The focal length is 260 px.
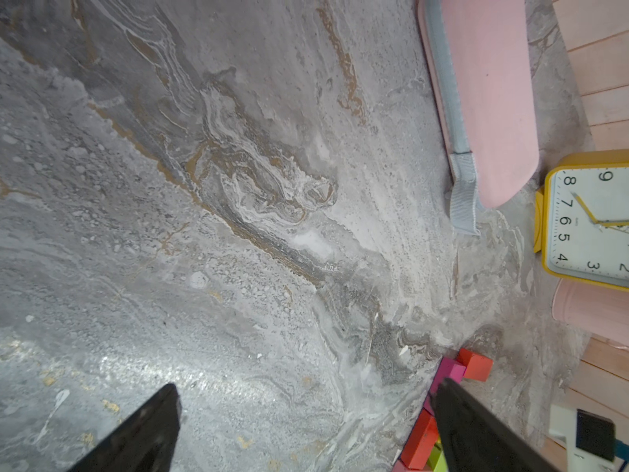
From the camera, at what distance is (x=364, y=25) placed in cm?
18.2

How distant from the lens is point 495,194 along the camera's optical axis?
0.752 feet

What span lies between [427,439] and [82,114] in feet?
1.320

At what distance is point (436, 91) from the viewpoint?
0.213 metres

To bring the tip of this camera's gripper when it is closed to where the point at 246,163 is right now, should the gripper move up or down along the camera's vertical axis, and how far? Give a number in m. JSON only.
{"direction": "up", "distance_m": 0.093}

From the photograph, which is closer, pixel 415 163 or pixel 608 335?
pixel 415 163

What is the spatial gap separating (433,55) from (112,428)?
307 millimetres

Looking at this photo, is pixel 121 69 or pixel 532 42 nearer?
pixel 121 69

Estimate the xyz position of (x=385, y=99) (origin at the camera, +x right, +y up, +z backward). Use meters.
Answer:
(0.053, 0.096, -0.202)

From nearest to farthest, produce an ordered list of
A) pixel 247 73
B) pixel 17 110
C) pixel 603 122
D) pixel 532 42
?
pixel 17 110, pixel 247 73, pixel 532 42, pixel 603 122

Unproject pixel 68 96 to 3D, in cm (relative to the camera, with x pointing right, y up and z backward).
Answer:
(-11.0, 5.8, -11.6)

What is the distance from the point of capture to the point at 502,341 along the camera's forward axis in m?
0.381

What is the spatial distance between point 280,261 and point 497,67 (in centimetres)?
19.9

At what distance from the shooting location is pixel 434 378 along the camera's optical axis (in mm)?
310

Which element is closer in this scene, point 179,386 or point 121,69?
point 121,69

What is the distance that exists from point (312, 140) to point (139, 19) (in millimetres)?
103

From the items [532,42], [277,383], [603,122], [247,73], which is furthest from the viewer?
[603,122]

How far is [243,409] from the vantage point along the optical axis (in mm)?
190

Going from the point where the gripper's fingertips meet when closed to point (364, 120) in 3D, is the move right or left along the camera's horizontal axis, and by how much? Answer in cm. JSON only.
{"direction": "right", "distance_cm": 3.8}

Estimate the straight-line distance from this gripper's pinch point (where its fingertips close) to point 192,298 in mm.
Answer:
98

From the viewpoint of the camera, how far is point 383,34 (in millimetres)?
191

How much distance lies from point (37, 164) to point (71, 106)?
2.9 centimetres

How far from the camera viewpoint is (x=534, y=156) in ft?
0.773

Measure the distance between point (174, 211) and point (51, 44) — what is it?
0.079 meters

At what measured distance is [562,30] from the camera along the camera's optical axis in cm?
31.5

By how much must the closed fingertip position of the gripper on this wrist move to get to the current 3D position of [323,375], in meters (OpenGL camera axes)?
(0.010, -0.059, -0.129)

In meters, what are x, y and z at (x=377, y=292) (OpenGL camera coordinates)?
(0.056, -0.048, -0.236)
